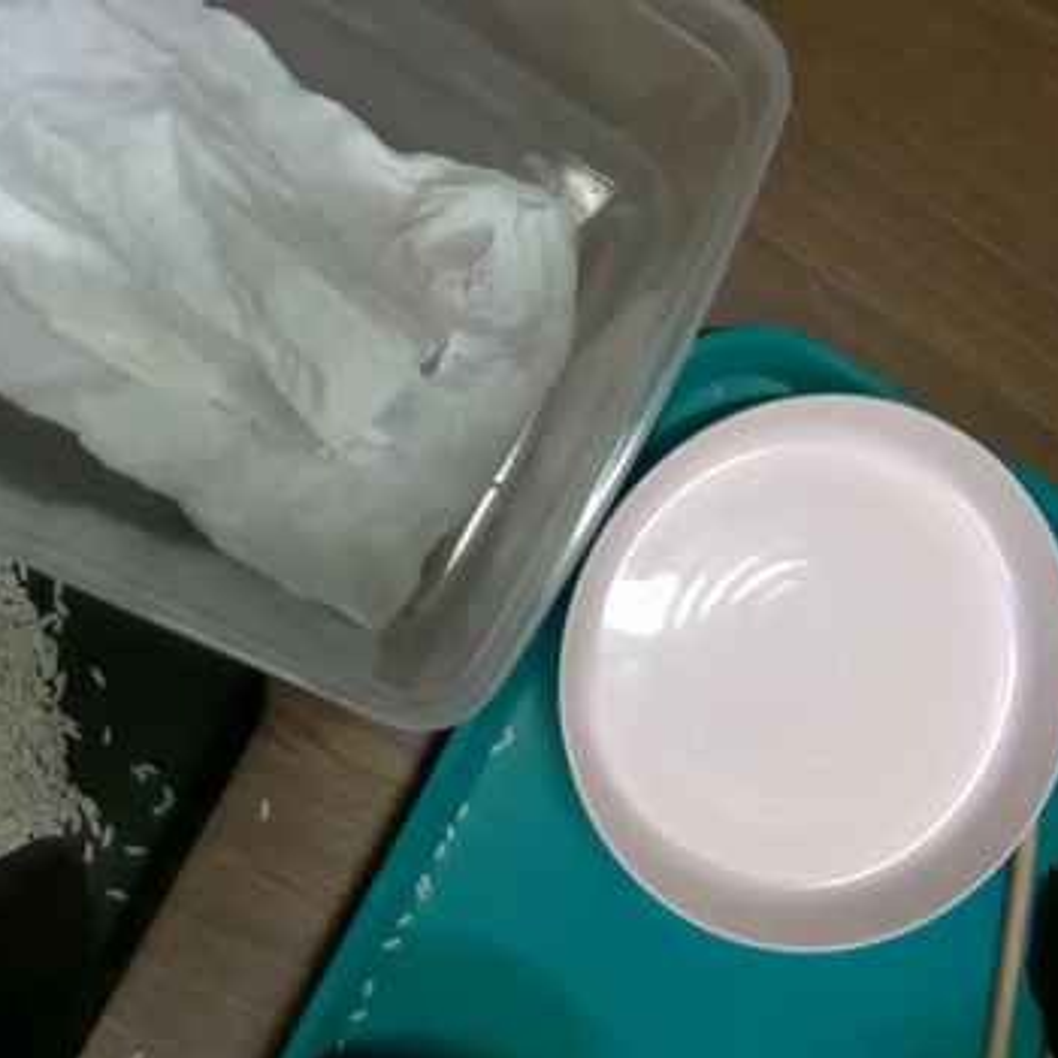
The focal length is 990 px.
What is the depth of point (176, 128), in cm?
24.8
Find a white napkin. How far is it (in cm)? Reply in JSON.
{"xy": [252, 291], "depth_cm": 24.9}
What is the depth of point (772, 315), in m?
0.343
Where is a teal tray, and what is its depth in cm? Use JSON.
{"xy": [521, 980], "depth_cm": 33.4}
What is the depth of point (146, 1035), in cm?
31.3
